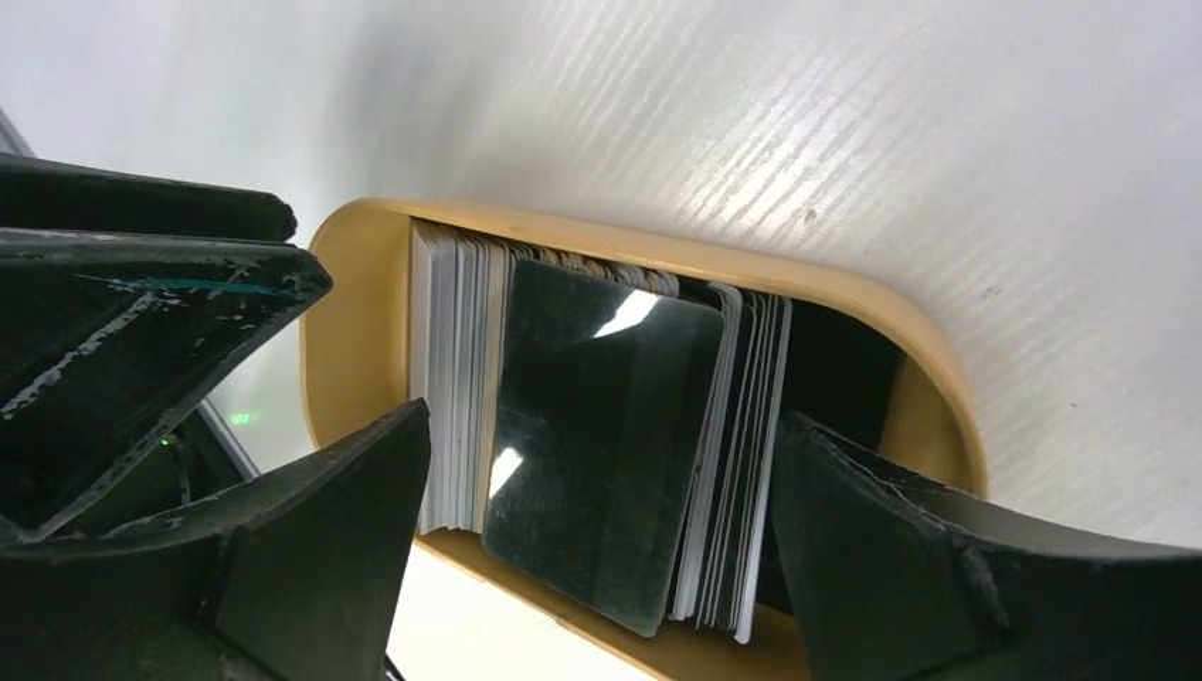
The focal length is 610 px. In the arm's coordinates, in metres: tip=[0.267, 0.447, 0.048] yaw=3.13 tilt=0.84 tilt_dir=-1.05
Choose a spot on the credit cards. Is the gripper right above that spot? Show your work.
Credit cards: at (603, 440)
Where the gripper would land: (591, 411)
Gap right in the image ≈ 0.005 m
Gap up in the image ≈ -0.006 m
Image right, in the arm's axes = (cos(yaw), sin(yaw)) = (cos(3.13), sin(3.13)) = (-1.000, 0.012)
Image up, in the arm's axes = (-sin(yaw), cos(yaw)) = (-0.012, -1.000)
Move = gap right × image right + gap up × image up = 0.005 × (-1.000, 0.012) + (-0.006) × (-0.012, -1.000) = (-0.005, 0.006) m
Goal = tip + move = (0.267, 0.447) + (-0.005, 0.006) = (0.262, 0.453) m
Distance to move = √((-0.005)² + 0.006²) = 0.008 m
Lined up (within 0.02 m)? 0.008 < 0.02, so yes
